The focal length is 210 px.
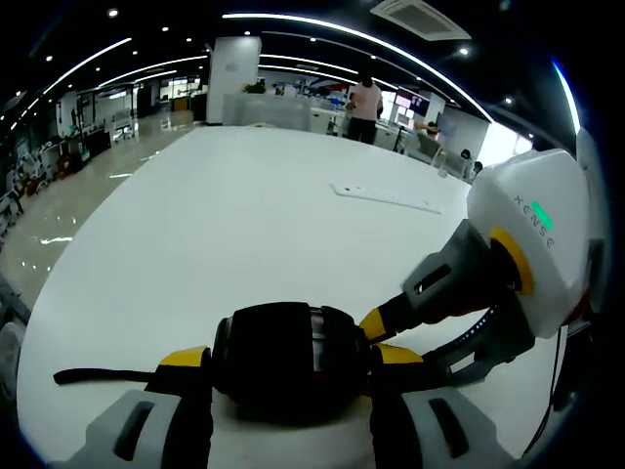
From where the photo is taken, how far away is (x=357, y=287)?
21.4 cm

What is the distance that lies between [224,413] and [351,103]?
10.584ft

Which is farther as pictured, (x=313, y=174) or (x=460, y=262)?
(x=313, y=174)

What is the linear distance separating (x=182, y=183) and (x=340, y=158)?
0.442m

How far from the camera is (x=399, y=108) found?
9.699 feet

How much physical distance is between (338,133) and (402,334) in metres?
3.536

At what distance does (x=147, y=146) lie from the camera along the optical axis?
279.1cm

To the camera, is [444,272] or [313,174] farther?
[313,174]

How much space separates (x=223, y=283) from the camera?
189 mm

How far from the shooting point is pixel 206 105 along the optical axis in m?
4.020

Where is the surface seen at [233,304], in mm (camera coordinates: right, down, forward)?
(-60, 50, 175)

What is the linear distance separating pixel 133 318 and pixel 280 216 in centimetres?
22.5

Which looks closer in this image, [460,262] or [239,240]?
[460,262]

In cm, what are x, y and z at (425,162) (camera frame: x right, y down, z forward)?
(183.1, -125.2, 243.8)

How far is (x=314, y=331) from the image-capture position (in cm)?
7.9

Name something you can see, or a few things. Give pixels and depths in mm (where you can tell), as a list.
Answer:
- black strap (98,374)
- tape measure (289,363): 67 mm

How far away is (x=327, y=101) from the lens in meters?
4.464

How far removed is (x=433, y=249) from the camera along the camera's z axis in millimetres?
300
